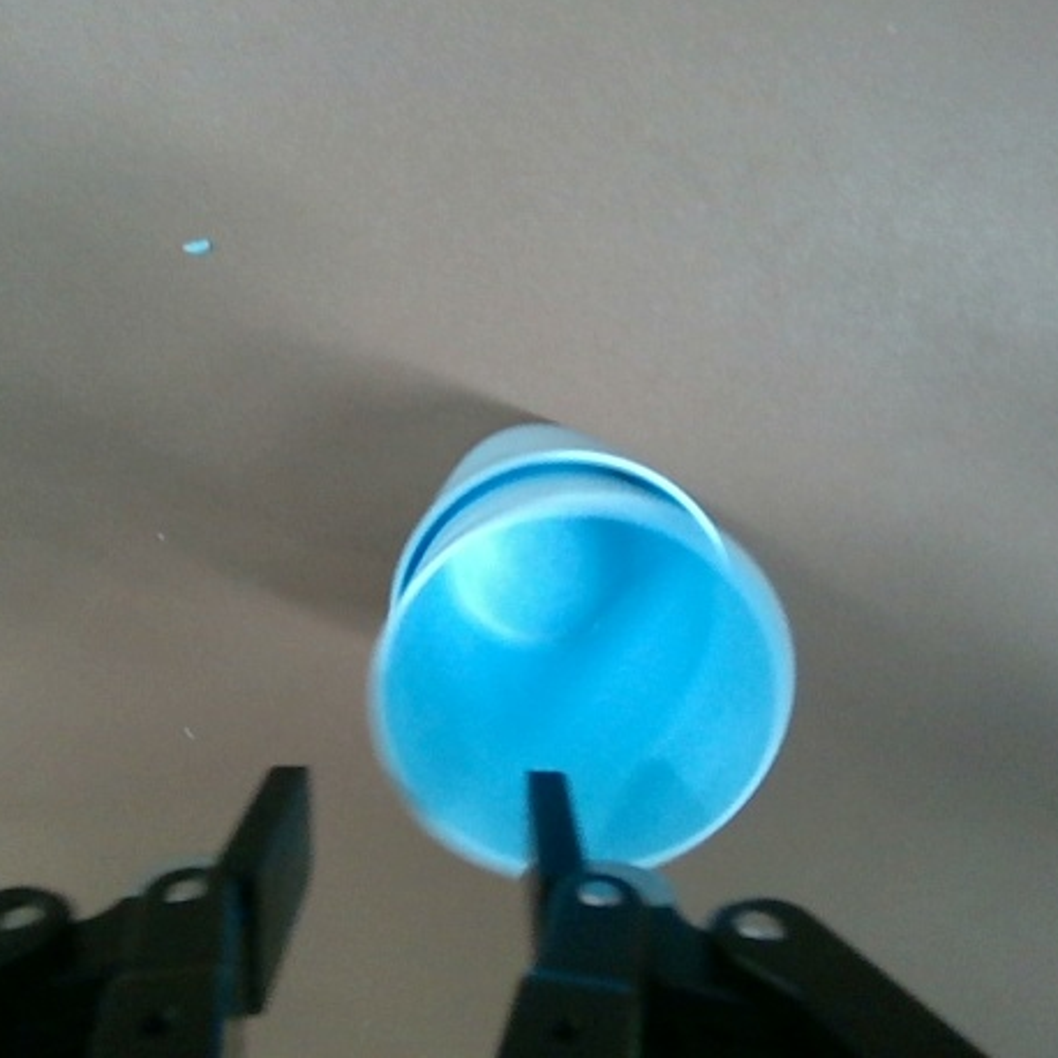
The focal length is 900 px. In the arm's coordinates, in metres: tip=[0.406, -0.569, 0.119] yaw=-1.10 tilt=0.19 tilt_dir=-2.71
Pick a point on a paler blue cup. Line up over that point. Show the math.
Paler blue cup: at (580, 629)
Going straight down, the gripper lands at: (434, 671)
Gap right in the picture ≈ 0.044 m
Gap up in the picture ≈ -0.007 m, after correcting for the viewing angle (in raw pixels, the point is above the landing spot)
Picture right, in the arm's axes = (cos(yaw), sin(yaw)) = (cos(-1.10), sin(-1.10)) = (0.454, -0.891)
Picture up, in the arm's axes = (-sin(yaw), cos(yaw)) = (0.891, 0.454)
Move = gap right * picture right + gap up * picture up = 0.044 * (0.454, -0.891) + (-0.007) * (0.891, 0.454) = (0.014, -0.042) m
New position = tip + move = (0.406, -0.569) + (0.014, -0.042) = (0.420, -0.611) m
Distance to move = sqrt(0.014^2 + (-0.042)^2) = 0.044 m
Lined up to begin with (within 0.02 m)? 0.044 >= 0.02, so no
